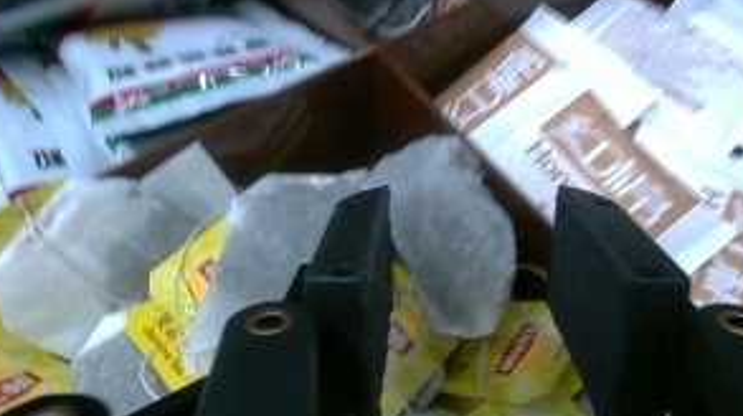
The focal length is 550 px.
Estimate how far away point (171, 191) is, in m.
0.128
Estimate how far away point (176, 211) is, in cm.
12.9
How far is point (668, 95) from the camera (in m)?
0.165
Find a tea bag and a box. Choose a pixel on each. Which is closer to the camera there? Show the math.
Tea bag: pixel (452, 237), depth ~ 10.9 cm
Box: pixel (348, 115), depth ~ 15.3 cm
Comparison: 10.9 < 15.3
Answer: tea bag
